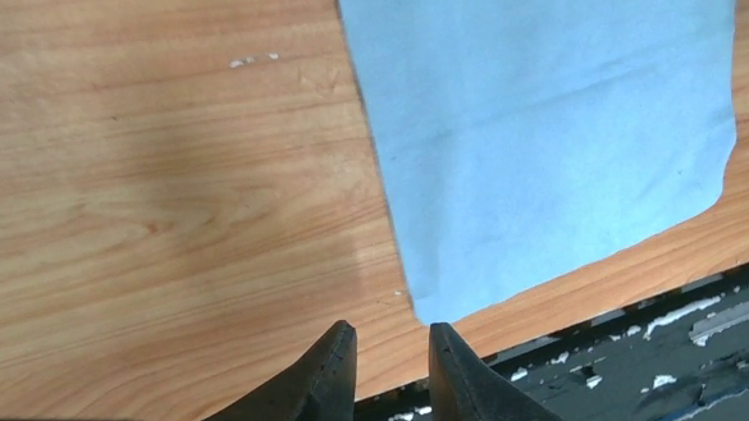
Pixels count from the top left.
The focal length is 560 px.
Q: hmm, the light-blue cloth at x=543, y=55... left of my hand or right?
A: right
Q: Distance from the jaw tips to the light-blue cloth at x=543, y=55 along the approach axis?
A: 79 millimeters
